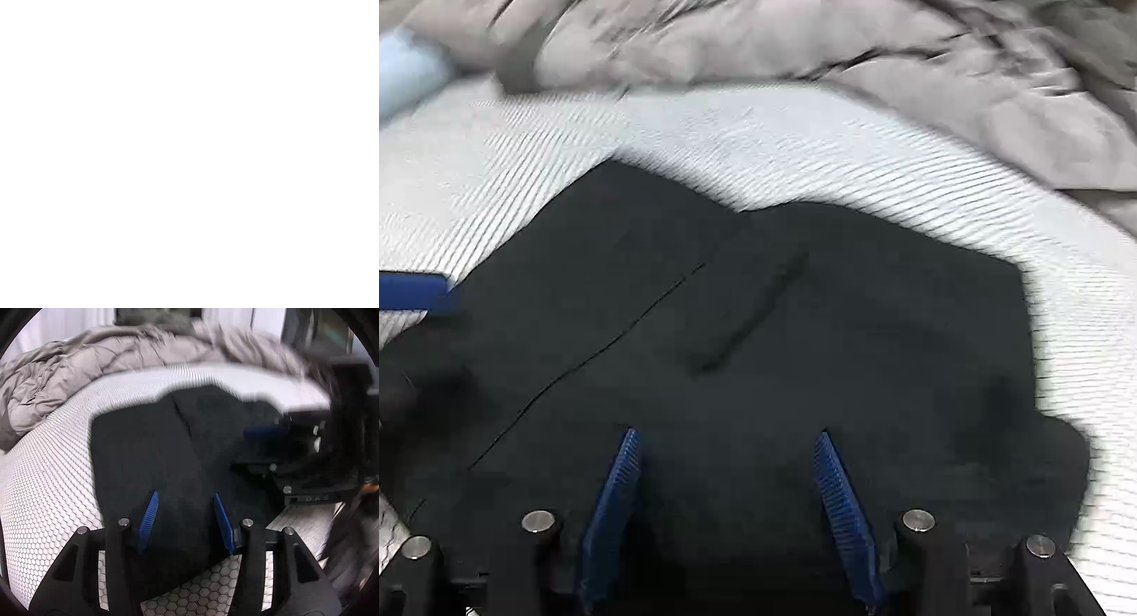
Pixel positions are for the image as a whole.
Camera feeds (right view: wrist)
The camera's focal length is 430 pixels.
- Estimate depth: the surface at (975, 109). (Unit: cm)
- 40.6 cm
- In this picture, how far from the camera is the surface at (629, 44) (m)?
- 0.473 m
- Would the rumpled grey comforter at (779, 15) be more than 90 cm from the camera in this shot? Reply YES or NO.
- NO
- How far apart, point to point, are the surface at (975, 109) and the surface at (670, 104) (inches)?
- 13.5 in
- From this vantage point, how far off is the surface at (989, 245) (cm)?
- 28.7 cm
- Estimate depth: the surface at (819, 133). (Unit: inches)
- 15.5 in
